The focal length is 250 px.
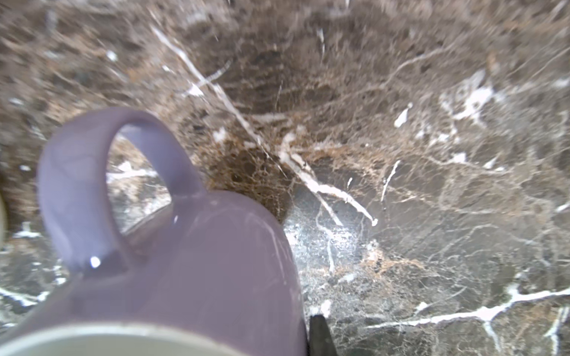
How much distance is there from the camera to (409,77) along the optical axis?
148 millimetres

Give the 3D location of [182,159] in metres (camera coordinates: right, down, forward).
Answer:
(-0.038, -0.006, 0.098)

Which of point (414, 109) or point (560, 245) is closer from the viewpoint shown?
point (414, 109)

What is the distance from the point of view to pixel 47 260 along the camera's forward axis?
6.97 inches

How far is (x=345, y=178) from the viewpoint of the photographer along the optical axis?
0.535ft

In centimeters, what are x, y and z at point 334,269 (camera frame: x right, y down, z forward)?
(3.7, 6.3, 18.0)

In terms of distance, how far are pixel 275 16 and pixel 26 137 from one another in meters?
0.158

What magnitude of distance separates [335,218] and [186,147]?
0.344 ft

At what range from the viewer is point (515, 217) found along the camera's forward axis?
6.70 inches

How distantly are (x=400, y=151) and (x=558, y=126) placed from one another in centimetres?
10.6

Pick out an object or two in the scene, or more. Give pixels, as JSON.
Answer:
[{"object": "purple mug", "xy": [195, 269]}]

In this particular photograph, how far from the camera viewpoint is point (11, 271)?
0.179 m

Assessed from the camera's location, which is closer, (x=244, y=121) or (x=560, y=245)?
(x=244, y=121)

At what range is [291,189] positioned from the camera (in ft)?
0.542

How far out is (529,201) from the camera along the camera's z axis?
0.167m

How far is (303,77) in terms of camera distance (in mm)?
149

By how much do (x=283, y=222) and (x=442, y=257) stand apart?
122mm
